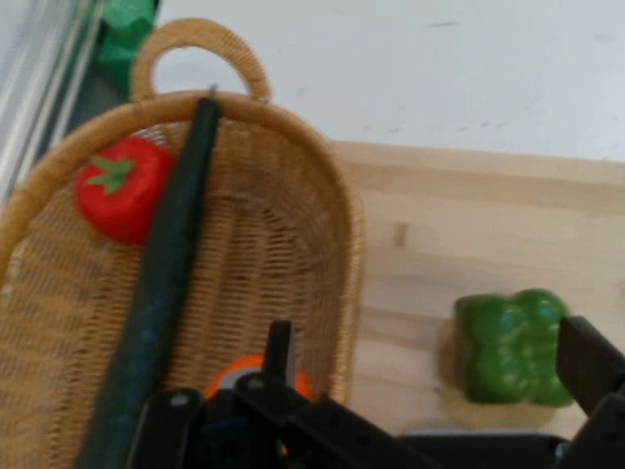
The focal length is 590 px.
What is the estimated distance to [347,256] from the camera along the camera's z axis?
35.3 centimetres

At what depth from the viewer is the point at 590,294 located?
14.96 inches

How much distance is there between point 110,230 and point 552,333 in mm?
294

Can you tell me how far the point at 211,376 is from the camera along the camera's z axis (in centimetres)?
40.3

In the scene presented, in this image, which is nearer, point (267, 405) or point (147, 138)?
point (267, 405)

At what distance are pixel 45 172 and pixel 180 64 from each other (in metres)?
0.195

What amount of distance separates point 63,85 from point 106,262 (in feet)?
0.944

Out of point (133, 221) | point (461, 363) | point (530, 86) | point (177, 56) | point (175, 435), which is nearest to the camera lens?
point (175, 435)

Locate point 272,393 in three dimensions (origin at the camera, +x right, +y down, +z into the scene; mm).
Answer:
(-8, 33, 123)

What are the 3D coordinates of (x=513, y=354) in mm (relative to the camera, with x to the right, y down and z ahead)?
(103, 62, 305)

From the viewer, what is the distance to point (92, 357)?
42.9cm

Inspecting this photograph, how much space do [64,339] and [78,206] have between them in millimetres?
98

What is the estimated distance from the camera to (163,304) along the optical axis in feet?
1.269

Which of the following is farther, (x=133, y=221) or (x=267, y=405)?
(x=133, y=221)

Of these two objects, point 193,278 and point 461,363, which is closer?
point 461,363

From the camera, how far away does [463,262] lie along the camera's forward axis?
41.0 centimetres

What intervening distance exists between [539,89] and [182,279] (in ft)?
1.019

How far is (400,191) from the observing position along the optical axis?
0.448 m

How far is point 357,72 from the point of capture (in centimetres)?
52.0

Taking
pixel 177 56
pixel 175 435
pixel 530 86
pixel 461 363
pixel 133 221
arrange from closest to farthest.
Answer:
pixel 175 435 → pixel 461 363 → pixel 133 221 → pixel 530 86 → pixel 177 56

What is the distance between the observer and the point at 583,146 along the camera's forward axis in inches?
17.10

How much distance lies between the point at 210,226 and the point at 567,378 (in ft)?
1.098

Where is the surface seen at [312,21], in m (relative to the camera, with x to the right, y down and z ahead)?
(-0.001, -0.202, 0.563)
